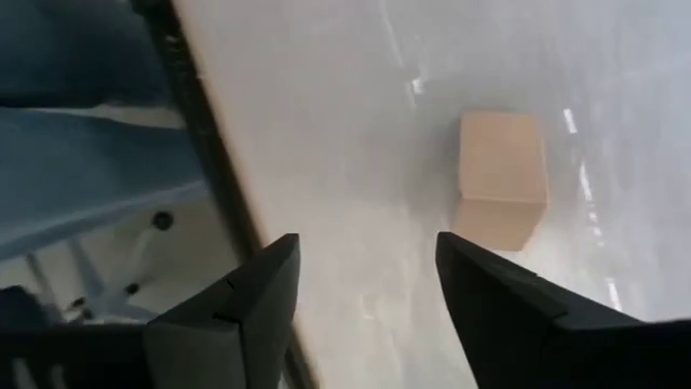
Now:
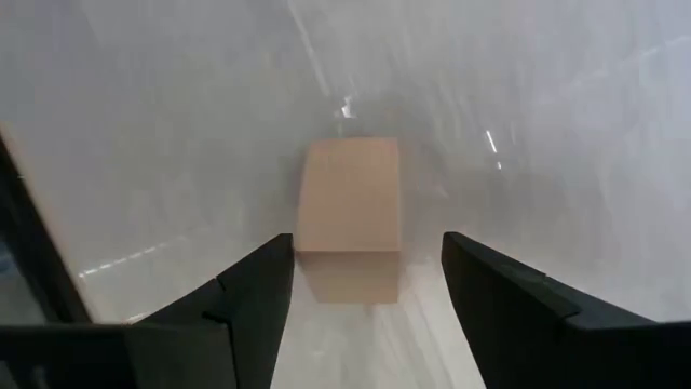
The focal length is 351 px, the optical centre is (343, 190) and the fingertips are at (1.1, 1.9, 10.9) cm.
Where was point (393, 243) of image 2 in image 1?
[536, 196]
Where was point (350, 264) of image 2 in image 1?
[495, 213]
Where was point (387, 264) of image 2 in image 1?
[525, 214]
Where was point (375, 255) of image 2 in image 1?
[519, 206]
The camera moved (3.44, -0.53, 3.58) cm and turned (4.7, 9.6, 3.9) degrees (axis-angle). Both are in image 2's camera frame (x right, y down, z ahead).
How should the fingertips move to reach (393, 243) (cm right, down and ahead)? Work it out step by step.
Match in image 1: (536, 196)
Lens distortion: small
With the camera's turn undone = (536, 196) rotated by (-4.7, -9.6, -3.9) degrees = (467, 213)
Disparity in x = 467 - 393 = 74 px
Pixels from centre = 467 - 343 = 124 px
Depth = (focal length * move right - pixels from centre * move ahead) / disparity = (351 * 3.44 - 124 * 3.58) / 74 = (1207.44 - 443.92) / 74 = 763.52 / 74 = 10.3 cm
Right of the camera = (x - centre x) * depth / focal length = (393 - 343) * 10.3 / 351 = 1.5 cm
Down from the camera = (y - centre y) * depth / focal length = (243 - 190) * 10.3 / 351 = 1.6 cm
Offset = (right, down, depth) - fingertips = (1.5, 1.6, 10.3) - (1.1, 1.9, 10.9) = (0.4, -0.3, -0.6) cm
Would closing now pinch that exact spot? yes
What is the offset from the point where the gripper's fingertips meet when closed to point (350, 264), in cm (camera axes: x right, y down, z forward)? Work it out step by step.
Match in image 1: (495, 213)
Lens distortion: small
With the camera's turn undone = (495, 213) rotated by (-4.7, -9.6, -3.9) degrees = (432, 232)
Disparity in x = 432 - 350 = 82 px
Pixels from centre = 432 - 343 = 89 px
Depth = (focal length * move right - pixels from centre * move ahead) / disparity = (351 * 3.44 - 89 * 3.58) / 82 = (1207.44 - 318.62) / 82 = 888.82 / 82 = 10.8 cm
Right of the camera = (x - centre x) * depth / focal length = (350 - 343) * 10.8 / 351 = 0.2 cm
Down from the camera = (y - centre y) * depth / focal length = (264 - 190) * 10.8 / 351 = 2.3 cm
Offset = (right, down, depth) - fingertips = (0.2, 2.3, 10.8) - (1.1, 1.9, 10.9) = (-0.9, 0.4, -0.1) cm
Would closing now pinch that exact spot? yes
